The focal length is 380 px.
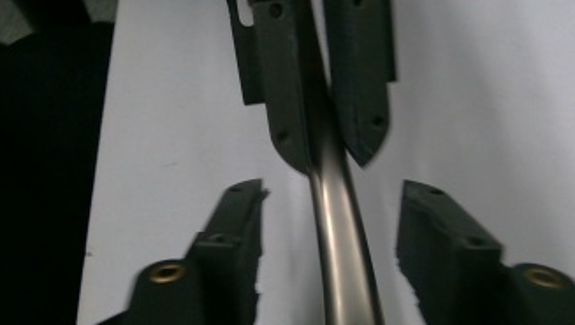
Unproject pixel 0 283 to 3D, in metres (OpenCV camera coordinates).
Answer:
(-0.144, 0.061, 0.190)

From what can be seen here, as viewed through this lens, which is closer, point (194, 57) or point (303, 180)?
point (303, 180)

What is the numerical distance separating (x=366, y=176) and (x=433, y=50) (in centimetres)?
7.1

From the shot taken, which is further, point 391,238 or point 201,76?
point 201,76

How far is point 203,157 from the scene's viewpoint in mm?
157

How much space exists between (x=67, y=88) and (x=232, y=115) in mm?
127

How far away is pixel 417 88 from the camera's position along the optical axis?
0.549 ft

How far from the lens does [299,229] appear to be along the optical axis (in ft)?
0.472

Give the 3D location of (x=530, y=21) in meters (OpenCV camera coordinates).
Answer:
(0.114, -0.066, 0.180)

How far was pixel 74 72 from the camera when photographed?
23.4 cm

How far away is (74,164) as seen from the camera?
21.8 centimetres

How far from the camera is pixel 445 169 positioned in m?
0.152

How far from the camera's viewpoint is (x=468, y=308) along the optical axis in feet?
0.221

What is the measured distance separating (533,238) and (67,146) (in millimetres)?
235

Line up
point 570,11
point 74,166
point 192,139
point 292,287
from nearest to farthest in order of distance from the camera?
point 292,287 < point 192,139 < point 570,11 < point 74,166

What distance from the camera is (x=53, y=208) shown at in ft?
0.686

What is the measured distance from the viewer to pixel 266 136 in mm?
159

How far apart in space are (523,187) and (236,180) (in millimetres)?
113

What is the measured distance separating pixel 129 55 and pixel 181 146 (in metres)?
0.054

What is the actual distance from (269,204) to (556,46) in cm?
15.0

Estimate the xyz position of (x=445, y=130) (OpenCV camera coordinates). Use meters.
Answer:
(0.066, -0.013, 0.159)

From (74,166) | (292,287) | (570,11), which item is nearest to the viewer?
(292,287)
